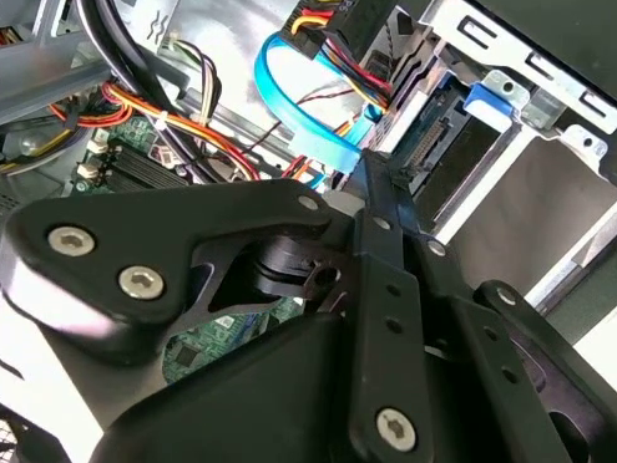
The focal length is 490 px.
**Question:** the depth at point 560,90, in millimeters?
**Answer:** 148 mm

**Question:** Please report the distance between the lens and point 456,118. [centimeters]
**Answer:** 17.3 cm

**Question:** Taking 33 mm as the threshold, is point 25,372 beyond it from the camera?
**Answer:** yep

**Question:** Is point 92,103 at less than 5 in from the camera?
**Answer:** nope

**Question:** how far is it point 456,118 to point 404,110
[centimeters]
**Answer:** 2.2 cm

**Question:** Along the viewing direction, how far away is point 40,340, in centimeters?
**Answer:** 7.2 cm

